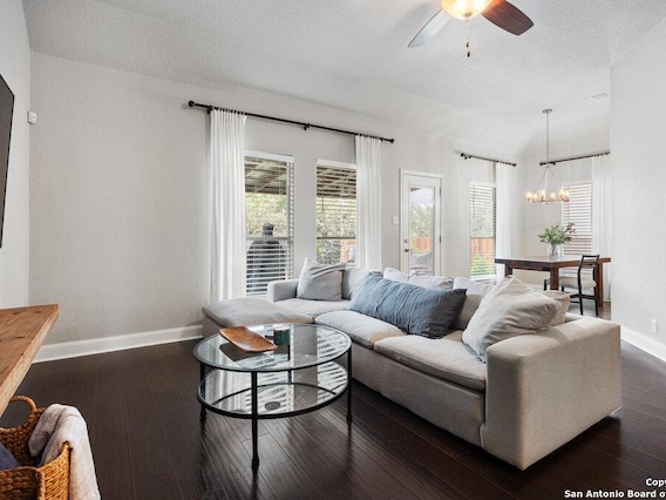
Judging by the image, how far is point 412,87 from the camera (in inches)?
191

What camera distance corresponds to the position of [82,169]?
3721 millimetres

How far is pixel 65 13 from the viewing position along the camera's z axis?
3252 mm

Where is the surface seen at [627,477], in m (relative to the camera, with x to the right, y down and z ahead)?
(1.39, 1.07, 1.69)

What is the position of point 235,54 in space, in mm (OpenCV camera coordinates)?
(-1019, -2046, 3934)

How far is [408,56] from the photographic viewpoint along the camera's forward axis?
13.3 feet

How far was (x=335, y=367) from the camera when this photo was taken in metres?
3.04

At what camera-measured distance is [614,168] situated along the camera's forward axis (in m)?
4.11

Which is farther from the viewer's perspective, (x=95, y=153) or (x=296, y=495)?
(x=95, y=153)

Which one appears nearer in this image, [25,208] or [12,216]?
[12,216]

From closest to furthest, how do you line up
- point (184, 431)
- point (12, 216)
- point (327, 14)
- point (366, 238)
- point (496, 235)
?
point (184, 431) → point (12, 216) → point (327, 14) → point (366, 238) → point (496, 235)

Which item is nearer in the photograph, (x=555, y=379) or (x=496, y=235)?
(x=555, y=379)

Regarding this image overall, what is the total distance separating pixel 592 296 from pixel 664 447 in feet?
12.6

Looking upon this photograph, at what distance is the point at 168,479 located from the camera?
71.4 inches

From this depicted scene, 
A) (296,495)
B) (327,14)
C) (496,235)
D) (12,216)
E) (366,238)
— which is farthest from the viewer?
(496,235)

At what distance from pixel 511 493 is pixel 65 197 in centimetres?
422

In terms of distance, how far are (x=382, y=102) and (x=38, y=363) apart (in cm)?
485

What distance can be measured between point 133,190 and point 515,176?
6.80 metres

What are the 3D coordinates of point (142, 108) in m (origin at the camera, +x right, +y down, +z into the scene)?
(-1.99, -1.48, 3.98)

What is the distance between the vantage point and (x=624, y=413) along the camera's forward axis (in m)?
2.32

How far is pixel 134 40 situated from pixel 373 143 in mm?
3128

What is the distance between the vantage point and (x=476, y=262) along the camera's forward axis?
22.9 feet

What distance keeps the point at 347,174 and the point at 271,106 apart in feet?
4.53
